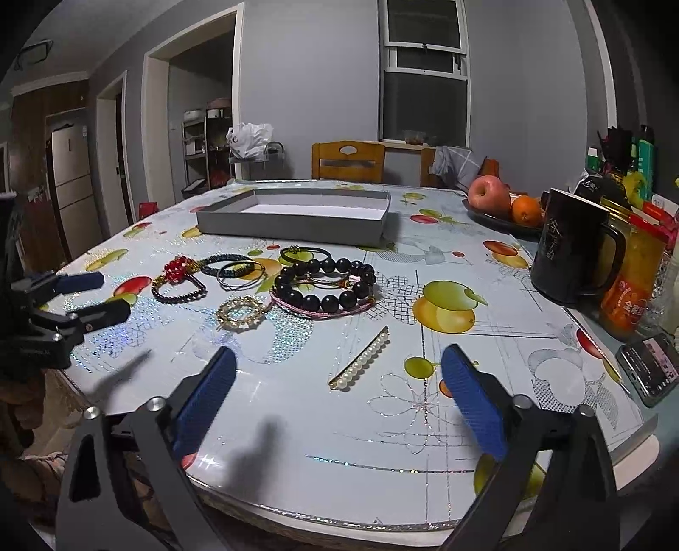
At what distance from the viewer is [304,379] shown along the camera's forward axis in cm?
15.0

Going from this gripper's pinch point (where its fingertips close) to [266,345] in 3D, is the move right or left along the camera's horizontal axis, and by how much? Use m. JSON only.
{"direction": "left", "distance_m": 0.050}

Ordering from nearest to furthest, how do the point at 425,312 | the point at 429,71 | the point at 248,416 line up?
the point at 248,416 → the point at 425,312 → the point at 429,71

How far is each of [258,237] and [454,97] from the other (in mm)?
1525

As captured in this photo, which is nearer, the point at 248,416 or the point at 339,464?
the point at 339,464

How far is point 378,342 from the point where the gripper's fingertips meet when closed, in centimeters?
5.3

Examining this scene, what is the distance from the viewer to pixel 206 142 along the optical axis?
2.15 metres

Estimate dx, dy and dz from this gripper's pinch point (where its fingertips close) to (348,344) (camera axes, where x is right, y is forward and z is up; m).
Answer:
(0.007, 0.048, -0.010)

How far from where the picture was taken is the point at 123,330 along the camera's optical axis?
173 millimetres

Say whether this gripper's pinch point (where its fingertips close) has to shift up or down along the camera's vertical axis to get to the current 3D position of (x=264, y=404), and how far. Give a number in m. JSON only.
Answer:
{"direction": "down", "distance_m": 0.035}

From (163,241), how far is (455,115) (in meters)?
1.60

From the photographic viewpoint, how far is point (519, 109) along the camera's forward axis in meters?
1.00

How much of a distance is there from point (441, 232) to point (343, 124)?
1254 mm

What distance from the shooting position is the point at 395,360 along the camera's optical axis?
0.16 metres

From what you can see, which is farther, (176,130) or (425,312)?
(176,130)

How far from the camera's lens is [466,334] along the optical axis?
183 mm

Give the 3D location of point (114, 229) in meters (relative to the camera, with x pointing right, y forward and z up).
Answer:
(-2.929, 2.471, 0.640)

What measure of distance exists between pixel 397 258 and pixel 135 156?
2.80 metres

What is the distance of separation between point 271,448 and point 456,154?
4.619 feet

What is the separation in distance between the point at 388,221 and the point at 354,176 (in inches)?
39.86

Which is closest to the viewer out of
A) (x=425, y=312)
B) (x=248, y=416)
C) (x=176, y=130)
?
(x=248, y=416)

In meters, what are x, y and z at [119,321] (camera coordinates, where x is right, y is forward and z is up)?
(-0.158, 0.140, -0.032)

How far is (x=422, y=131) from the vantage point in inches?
52.06

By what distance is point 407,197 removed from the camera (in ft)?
2.08

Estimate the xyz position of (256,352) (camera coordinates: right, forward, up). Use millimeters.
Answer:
(-55, 169, -51)

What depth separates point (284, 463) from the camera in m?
0.10
